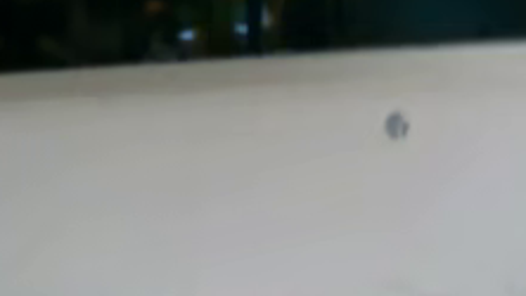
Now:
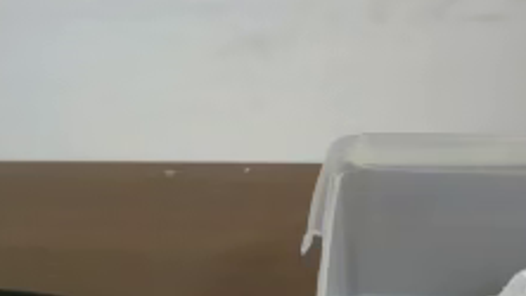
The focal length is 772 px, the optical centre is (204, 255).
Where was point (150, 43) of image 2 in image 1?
out of view
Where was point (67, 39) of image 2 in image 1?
out of view
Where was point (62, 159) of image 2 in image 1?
out of view
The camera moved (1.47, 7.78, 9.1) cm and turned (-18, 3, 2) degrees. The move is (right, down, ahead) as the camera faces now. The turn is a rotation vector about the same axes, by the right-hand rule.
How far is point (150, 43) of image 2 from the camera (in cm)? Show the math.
Same point in image 1: out of view, so can't triangulate
Depth by eye ~ 59.7 cm
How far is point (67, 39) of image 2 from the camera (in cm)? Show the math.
Same point in image 1: out of view, so can't triangulate
Depth by eye ~ 60.6 cm
